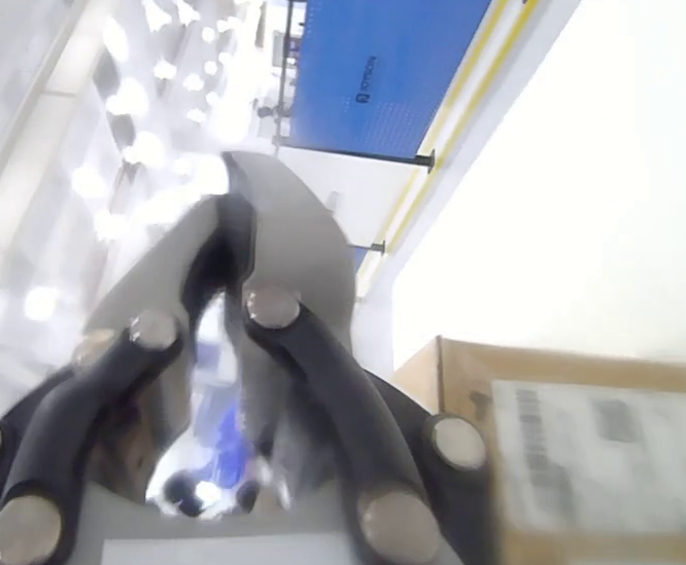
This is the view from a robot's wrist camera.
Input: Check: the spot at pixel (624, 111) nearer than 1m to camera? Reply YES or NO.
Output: YES
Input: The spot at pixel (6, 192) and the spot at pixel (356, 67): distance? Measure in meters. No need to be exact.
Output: Roughly 4.29m.
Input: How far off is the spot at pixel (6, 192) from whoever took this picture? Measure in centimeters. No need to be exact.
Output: Depth: 484cm.
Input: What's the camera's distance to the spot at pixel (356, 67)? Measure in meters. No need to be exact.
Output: Estimated at 2.95m.
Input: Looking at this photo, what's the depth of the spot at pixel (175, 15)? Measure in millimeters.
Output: It's roughly 7309mm from the lens.
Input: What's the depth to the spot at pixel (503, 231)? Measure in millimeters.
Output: 629mm from the camera.
